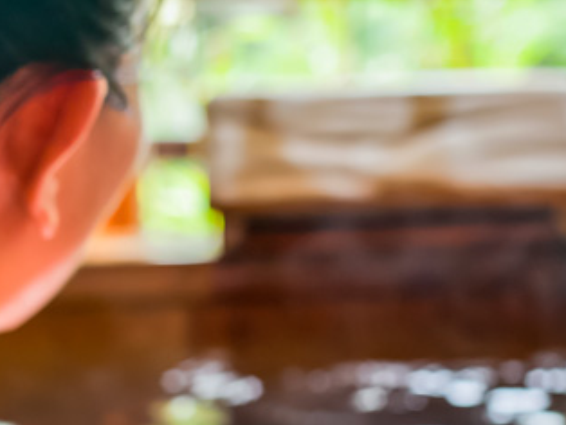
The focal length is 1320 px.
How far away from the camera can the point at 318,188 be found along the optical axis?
2569 mm

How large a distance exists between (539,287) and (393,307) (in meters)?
0.29

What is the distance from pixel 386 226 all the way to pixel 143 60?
158 centimetres

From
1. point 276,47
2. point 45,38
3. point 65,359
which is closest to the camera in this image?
point 45,38

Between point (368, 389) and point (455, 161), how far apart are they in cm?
56

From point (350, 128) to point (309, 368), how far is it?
1.74ft

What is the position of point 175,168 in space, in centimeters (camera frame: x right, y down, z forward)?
(-61, -25, 769)

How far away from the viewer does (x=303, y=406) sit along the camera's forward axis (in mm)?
2212

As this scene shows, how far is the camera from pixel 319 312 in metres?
2.50

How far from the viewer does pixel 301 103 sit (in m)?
2.74

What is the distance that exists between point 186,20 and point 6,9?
0.39 metres

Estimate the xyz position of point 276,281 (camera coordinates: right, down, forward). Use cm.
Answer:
(-1, 13, 253)

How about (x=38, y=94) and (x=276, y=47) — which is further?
(x=276, y=47)

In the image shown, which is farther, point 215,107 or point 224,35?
point 224,35

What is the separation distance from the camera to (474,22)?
6769mm

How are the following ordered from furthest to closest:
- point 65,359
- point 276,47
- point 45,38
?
point 276,47
point 65,359
point 45,38

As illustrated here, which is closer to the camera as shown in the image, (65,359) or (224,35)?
(65,359)

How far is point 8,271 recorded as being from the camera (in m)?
0.91

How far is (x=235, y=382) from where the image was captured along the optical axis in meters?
2.37

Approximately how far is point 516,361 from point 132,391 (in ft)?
2.28

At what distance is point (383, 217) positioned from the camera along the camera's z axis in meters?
2.61

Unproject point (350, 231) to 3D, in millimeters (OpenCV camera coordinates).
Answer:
(133, 37, 2594)

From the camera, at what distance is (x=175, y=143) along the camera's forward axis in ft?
12.1
